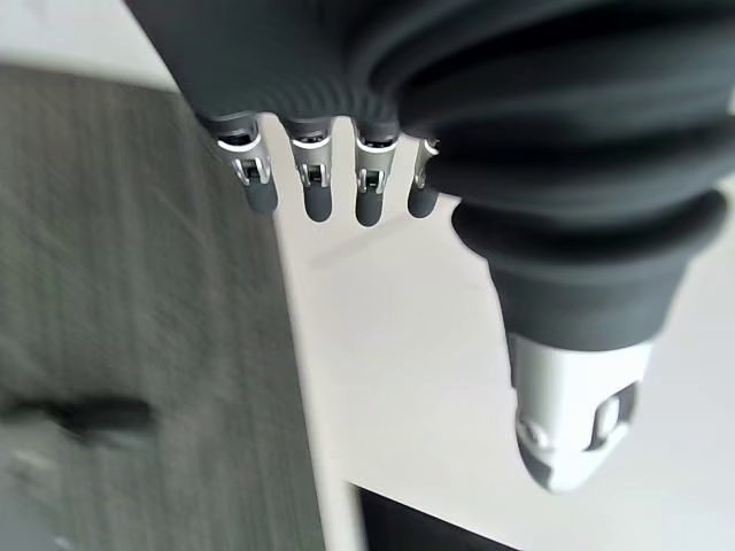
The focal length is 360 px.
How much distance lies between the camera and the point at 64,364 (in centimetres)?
49.3

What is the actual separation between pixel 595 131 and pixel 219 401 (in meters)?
0.669

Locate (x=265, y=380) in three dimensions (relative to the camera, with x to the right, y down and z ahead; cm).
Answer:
(-20.2, 16.2, 66.7)

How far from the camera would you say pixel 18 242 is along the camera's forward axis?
48.6 cm

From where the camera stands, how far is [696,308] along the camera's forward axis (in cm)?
25.1

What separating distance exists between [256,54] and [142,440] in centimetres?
63.0

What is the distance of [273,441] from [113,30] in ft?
2.435

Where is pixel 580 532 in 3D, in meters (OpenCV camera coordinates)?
(0.192, 0.221, 0.326)

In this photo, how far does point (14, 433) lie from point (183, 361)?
0.213 m

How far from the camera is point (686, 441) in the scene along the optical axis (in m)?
0.261

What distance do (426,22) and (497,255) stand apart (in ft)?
0.114

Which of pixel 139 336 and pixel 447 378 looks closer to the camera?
pixel 447 378

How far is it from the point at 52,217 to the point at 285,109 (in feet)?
2.068

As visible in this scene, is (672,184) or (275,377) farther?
(275,377)

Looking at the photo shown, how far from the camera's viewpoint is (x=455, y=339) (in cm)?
41.8

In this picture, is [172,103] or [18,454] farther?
[172,103]

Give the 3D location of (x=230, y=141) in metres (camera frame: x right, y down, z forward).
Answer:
(-0.049, -0.052, 0.122)

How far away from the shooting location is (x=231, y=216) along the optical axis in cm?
68.4

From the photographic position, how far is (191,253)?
0.626m

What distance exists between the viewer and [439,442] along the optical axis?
1.484 ft

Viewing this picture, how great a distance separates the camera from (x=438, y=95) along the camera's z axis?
53 millimetres

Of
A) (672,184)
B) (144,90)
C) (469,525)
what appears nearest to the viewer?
(672,184)

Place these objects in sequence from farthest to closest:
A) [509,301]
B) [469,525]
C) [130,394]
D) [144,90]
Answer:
[144,90]
[130,394]
[469,525]
[509,301]
